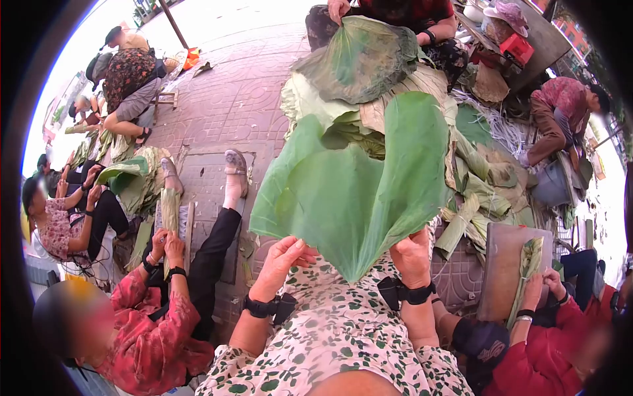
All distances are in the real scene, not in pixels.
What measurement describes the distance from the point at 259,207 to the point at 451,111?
84.1 cm

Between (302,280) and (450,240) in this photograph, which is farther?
(450,240)

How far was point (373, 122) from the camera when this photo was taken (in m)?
0.483

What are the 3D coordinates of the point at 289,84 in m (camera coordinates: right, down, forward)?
(-0.148, -0.431, 0.610)

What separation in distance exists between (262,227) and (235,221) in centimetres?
43.7

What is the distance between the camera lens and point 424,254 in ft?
0.905

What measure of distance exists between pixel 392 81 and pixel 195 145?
3.647 feet

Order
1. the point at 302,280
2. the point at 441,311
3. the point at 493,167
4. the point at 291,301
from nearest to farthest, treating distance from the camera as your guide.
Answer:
the point at 291,301 → the point at 302,280 → the point at 441,311 → the point at 493,167

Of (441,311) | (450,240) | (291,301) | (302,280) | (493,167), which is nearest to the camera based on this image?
(291,301)

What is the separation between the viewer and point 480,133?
102.3cm

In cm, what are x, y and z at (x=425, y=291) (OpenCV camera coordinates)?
(16.3, 14.7, 30.6)

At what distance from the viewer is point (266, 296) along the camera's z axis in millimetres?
331

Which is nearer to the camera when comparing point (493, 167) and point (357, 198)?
point (357, 198)

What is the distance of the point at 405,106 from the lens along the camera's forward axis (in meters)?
0.275

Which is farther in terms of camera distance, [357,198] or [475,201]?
[475,201]

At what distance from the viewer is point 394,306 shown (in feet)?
1.135

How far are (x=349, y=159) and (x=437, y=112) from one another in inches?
8.42

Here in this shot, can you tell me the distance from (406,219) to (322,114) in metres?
0.400

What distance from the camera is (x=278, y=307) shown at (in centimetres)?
35.2

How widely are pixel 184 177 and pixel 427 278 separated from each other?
120.5cm

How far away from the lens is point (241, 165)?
30.98 inches

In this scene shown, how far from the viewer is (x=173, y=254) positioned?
53.1 centimetres

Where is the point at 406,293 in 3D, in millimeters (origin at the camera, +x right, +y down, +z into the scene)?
(133, 154, 324)
